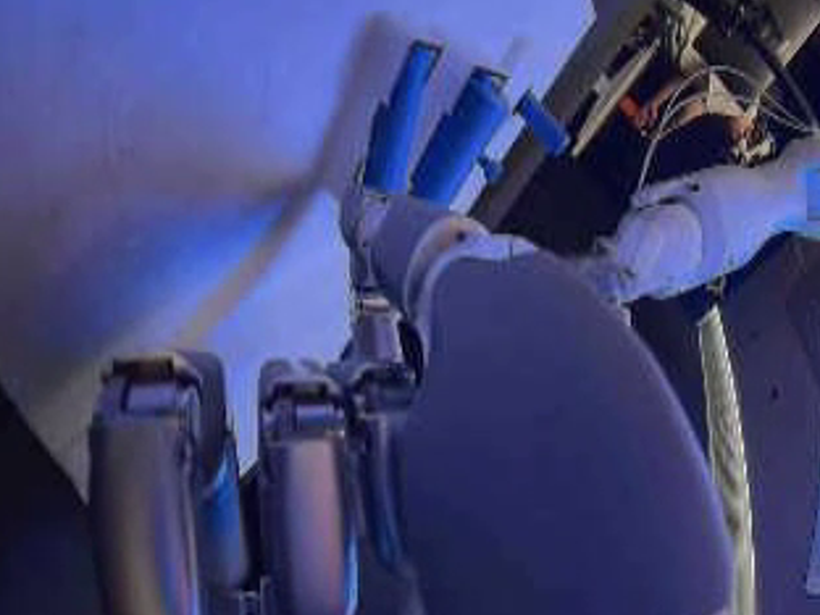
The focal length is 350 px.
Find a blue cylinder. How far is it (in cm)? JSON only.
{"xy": [477, 114], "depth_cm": 12.6}
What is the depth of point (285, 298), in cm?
15.9
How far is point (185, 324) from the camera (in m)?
0.103
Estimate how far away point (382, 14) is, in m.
0.088
